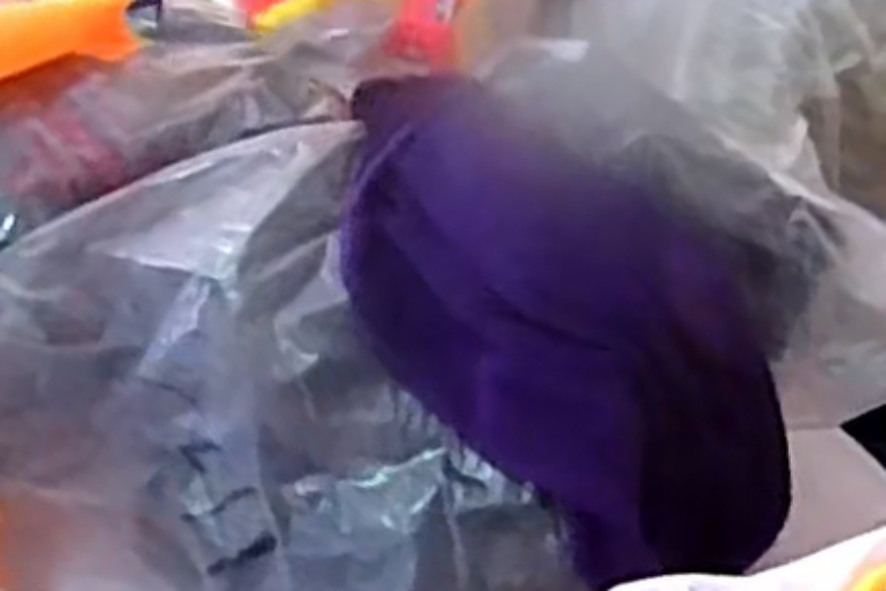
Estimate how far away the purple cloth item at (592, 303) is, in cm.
51.6
